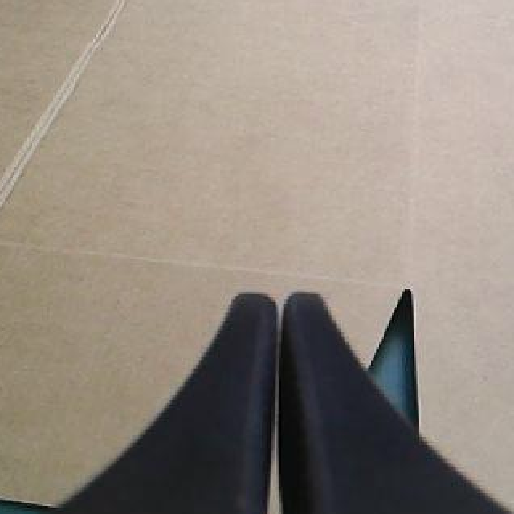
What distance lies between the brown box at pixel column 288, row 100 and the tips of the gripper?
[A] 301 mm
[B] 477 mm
[A]
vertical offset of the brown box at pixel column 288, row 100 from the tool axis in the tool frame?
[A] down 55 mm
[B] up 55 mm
[A]
